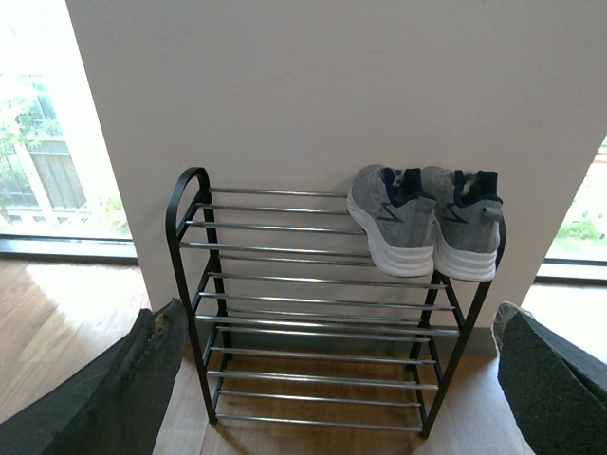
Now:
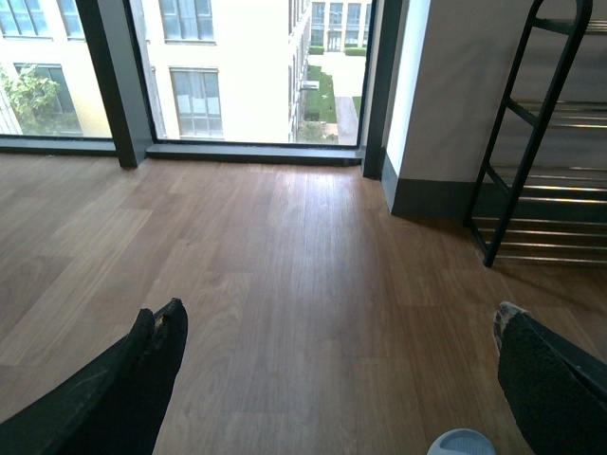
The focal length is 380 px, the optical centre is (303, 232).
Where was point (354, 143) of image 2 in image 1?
hidden
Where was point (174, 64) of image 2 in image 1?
hidden
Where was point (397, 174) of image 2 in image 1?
hidden
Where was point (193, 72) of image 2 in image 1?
hidden
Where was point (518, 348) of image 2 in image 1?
on the gripper
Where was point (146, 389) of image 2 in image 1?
on the gripper
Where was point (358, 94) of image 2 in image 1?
hidden
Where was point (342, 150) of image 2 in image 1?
hidden
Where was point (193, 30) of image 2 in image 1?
hidden
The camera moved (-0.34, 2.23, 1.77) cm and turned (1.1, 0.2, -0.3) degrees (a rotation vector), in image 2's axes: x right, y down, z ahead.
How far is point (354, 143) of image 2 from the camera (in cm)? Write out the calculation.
In image 1: hidden, so can't triangulate
Depth by eye ≈ 147.1 cm
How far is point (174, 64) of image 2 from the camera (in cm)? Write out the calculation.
In image 1: hidden, so can't triangulate
Depth by eye ≈ 130.4 cm
